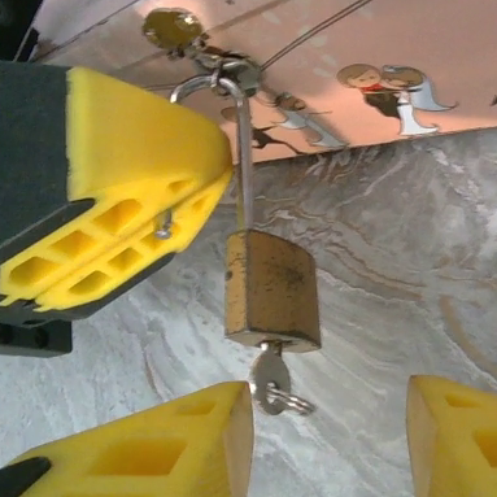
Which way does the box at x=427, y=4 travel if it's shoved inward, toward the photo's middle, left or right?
Left.
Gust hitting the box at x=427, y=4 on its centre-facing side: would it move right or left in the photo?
Right.
